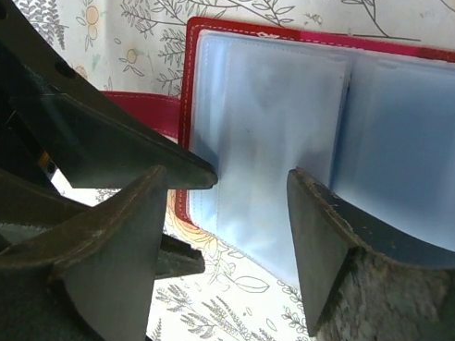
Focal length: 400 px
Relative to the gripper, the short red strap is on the left.
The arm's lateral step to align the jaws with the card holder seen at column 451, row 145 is seven centimetres right.
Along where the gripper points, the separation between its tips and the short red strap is six centimetres.
